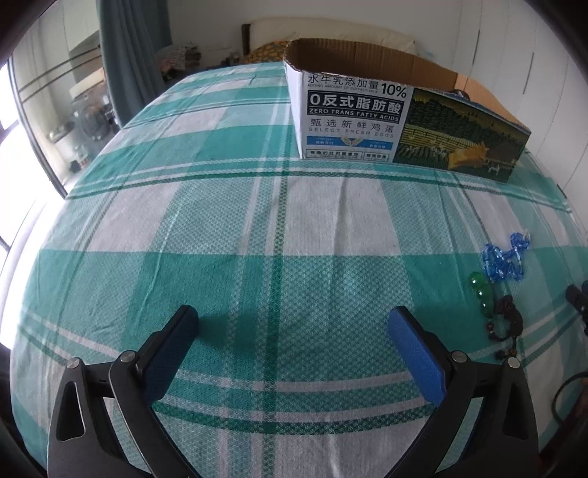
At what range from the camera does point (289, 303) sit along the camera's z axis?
11.6 centimetres

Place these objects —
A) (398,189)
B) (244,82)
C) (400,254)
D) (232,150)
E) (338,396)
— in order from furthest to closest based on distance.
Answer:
(244,82) → (232,150) → (398,189) → (400,254) → (338,396)

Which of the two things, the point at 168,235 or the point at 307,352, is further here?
the point at 168,235

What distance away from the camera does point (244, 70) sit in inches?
17.69

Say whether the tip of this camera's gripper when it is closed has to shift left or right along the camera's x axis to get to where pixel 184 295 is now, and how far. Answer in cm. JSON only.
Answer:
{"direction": "left", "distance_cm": 6.2}

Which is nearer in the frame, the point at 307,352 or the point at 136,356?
the point at 136,356

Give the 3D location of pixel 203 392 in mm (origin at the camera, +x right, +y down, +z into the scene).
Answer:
(-43, 72, 88)

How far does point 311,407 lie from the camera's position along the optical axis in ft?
0.279

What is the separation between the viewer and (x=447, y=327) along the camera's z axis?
10.3 cm

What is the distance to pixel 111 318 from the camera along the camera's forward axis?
105 millimetres

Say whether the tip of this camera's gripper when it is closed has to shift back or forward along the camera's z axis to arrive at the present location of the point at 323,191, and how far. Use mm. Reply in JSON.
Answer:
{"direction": "forward", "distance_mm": 36}

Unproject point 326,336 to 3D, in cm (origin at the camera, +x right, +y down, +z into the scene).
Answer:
(1.7, 4.6, 10.6)

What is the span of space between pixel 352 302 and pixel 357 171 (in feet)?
0.382

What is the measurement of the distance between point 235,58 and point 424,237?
2.571m

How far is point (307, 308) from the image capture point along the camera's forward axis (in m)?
0.115

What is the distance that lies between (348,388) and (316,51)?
37.4 centimetres

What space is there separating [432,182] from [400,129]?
0.059m

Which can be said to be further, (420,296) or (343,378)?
(420,296)

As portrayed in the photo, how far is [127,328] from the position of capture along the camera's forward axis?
0.339ft

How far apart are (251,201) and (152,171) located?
0.410 feet

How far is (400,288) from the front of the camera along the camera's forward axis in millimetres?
120

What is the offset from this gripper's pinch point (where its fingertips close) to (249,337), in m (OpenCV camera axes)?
(-0.021, 0.012, -0.025)

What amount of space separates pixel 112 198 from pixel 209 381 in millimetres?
197

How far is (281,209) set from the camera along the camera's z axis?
156 mm

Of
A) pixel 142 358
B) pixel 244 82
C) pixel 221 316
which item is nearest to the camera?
pixel 142 358

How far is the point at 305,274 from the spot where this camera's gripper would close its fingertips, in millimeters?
20

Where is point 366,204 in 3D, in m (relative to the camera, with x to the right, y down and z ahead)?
(0.055, -0.029, 0.159)
